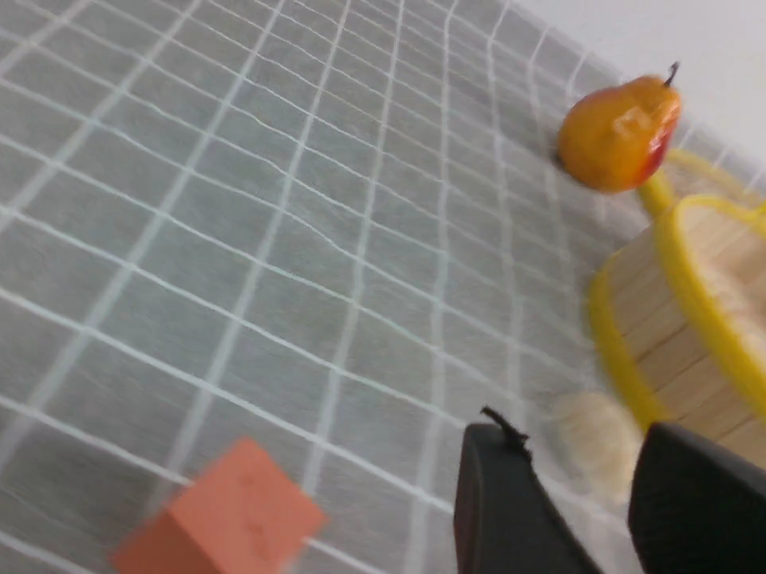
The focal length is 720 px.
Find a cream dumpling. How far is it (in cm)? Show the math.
Pixel: (595, 443)
Opposite edges: (574, 466), (637, 424)
Apparent size = √((637 - 574)² + (466 - 424)²) = 76 px
Actual size ≈ 3.5 cm
Distance from the camera = focal length × actual size / apparent size = 720 × 3.5 / 76 = 33.2 cm
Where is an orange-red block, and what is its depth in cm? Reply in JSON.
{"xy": [225, 521], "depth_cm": 18.8}
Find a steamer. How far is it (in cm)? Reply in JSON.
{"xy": [676, 318], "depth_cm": 38.4}
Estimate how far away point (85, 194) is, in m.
0.298
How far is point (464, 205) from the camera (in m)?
0.454
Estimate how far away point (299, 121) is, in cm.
42.6
